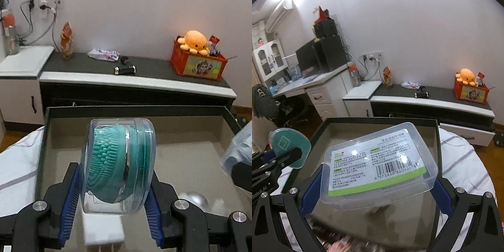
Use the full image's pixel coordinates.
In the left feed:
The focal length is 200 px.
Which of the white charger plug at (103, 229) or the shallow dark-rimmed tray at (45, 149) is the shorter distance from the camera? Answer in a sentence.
For the white charger plug at (103, 229) versus the shallow dark-rimmed tray at (45, 149), closer to the camera is the white charger plug.
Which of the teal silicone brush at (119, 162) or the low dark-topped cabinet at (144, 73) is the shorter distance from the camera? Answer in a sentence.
For the teal silicone brush at (119, 162) versus the low dark-topped cabinet at (144, 73), closer to the camera is the teal silicone brush.
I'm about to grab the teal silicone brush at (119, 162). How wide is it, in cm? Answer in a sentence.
Side to side, the width of the teal silicone brush at (119, 162) is about 3.5 cm.
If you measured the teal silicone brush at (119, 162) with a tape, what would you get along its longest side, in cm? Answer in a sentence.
Measured end to end, the teal silicone brush at (119, 162) is approximately 5.2 cm.
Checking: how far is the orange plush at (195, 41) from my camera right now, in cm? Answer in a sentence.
The range from the camera to the orange plush at (195, 41) is 101.9 cm.
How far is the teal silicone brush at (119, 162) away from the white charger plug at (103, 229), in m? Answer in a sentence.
The real-world distance between the teal silicone brush at (119, 162) and the white charger plug at (103, 229) is approximately 0.117 m.
